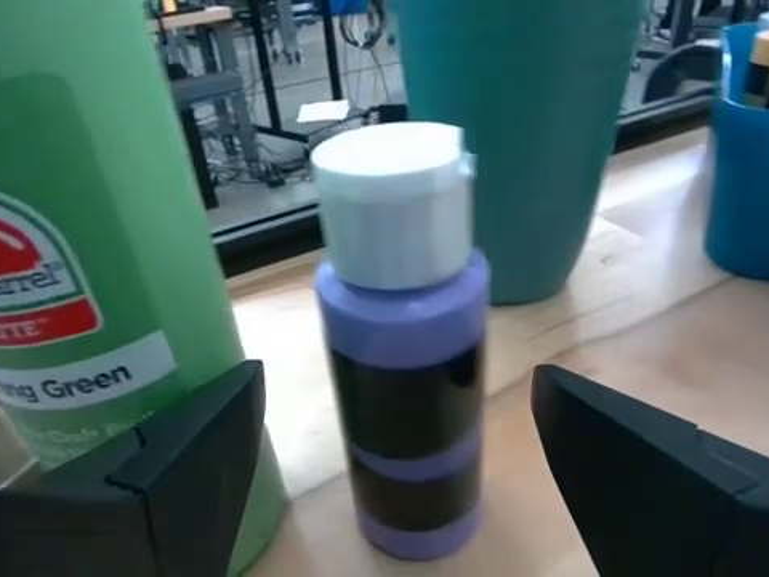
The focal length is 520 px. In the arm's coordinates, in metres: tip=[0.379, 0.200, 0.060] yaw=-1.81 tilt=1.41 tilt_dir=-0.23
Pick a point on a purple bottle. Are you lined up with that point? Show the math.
Purple bottle: pixel (399, 343)
Where the gripper would land if lowered vertically: (400, 383)
Offset right in the image ≈ -0.002 m
Offset up in the image ≈ -0.011 m (as if seen from straight overhead; perspective puts the point's pixel above the landing spot)
Image right, in the arm's axes = (cos(yaw), sin(yaw)) = (cos(-1.81), sin(-1.81)) = (-0.237, -0.972)
Image up, in the arm's axes = (-sin(yaw), cos(yaw)) = (0.972, -0.237)
Move = offset right · image right + offset up · image up = -0.002 · (-0.237, -0.972) + (-0.011) · (0.972, -0.237) = (-0.010, 0.005) m
New position = tip + move = (0.379, 0.200) + (-0.010, 0.005) = (0.369, 0.205) m
Distance to move = √((-0.010)² + 0.005²) = 0.011 m
Lined up (within 0.02 m)? 0.011 < 0.02, so yes
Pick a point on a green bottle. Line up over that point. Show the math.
Green bottle: pixel (29, 273)
Where the gripper would land if lowered vertically: (400, 383)
Offset right in the image ≈ -0.056 m
Offset up in the image ≈ -0.019 m (as if seen from straight overhead; perspective puts the point's pixel above the landing spot)
Image right, in the arm's axes = (cos(yaw), sin(yaw)) = (cos(-1.81), sin(-1.81)) = (-0.237, -0.972)
Image up, in the arm's axes = (-sin(yaw), cos(yaw)) = (0.972, -0.237)
Move = offset right · image right + offset up · image up = -0.056 · (-0.237, -0.972) + (-0.019) · (0.972, -0.237) = (-0.005, 0.059) m
New position = tip + move = (0.379, 0.200) + (-0.005, 0.059) = (0.374, 0.259) m
Distance to move = √((-0.005)² + 0.059²) = 0.059 m
Lined up before the move (within 0.02 m)? 0.059 ≥ 0.02, so no
